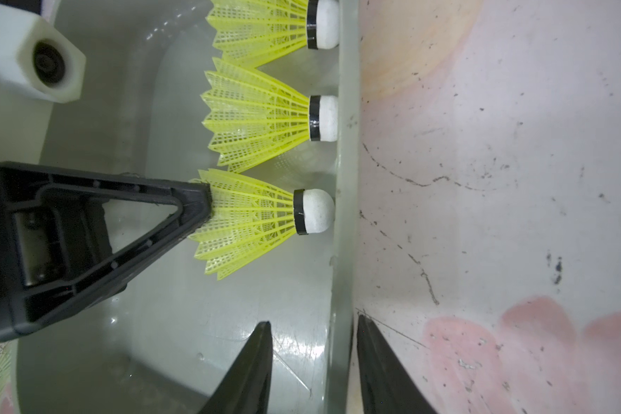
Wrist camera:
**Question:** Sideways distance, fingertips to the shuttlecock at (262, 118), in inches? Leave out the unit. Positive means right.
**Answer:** -1.2

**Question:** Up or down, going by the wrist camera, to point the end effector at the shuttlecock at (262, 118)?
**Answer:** up

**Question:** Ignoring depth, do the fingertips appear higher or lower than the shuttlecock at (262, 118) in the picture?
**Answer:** lower

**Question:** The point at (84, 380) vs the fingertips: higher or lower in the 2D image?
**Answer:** lower

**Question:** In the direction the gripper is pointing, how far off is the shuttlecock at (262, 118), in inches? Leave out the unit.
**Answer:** 3.2

